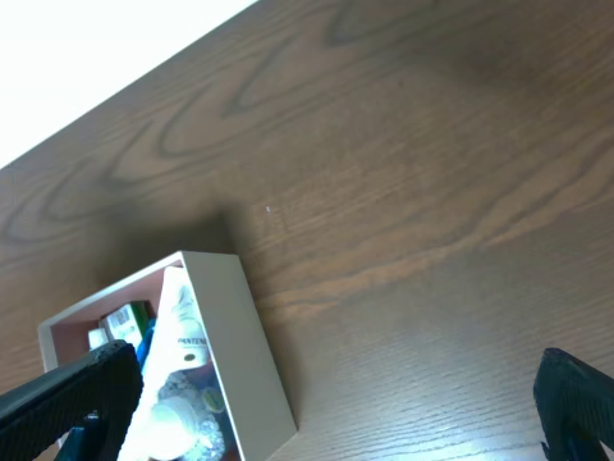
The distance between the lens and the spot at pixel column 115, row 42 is 46.7 cm.
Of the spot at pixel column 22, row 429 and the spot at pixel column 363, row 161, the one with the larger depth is the spot at pixel column 363, row 161.
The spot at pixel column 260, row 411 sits 36.5 cm from the camera.
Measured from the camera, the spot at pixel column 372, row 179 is 39.6 cm away.
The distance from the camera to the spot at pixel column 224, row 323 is 37.5 cm.
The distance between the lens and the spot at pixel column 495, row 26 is 36.3 cm.
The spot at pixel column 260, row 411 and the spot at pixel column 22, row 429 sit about 32.5 cm from each other.
